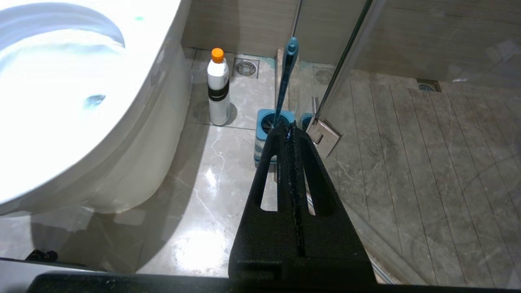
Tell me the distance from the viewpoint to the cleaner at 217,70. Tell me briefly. 69.8 cm.
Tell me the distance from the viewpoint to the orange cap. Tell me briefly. 68.1 cm.
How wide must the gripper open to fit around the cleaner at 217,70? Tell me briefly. Close to 6.2 cm.
